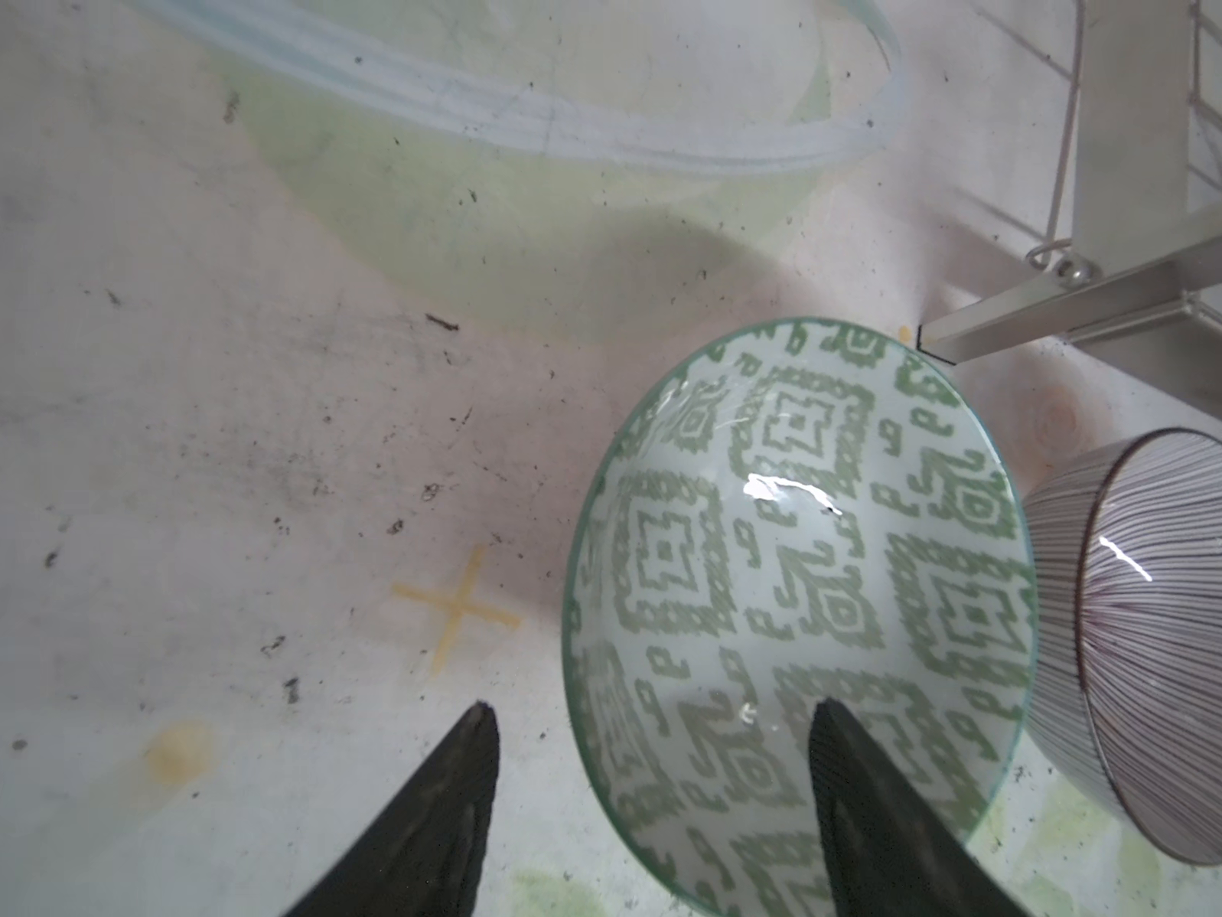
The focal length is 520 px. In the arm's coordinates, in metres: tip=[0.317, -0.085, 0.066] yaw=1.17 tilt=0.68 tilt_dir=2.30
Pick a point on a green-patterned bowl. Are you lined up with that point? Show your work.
Green-patterned bowl: at (800, 556)
Going straight down, the gripper lands at: (629, 711)
Gap right in the picture ≈ 0.066 m
Gap up in the picture ≈ 0.026 m
Picture right, in the arm's axes = (cos(yaw), sin(yaw)) = (cos(1.17), sin(1.17)) = (0.390, 0.921)
Picture up, in the arm's axes = (-sin(yaw), cos(yaw)) = (-0.921, 0.390)
Move = gap right * picture right + gap up * picture up = 0.066 * (0.390, 0.921) + 0.026 * (-0.921, 0.390) = (0.002, 0.071) m
Target = tip + move = (0.317, -0.085) + (0.002, 0.071) = (0.319, -0.014) m
Length of the move = sqrt(0.002^2 + 0.071^2) = 0.071 m
Lined up (within 0.02 m)? 0.071 >= 0.02, so no
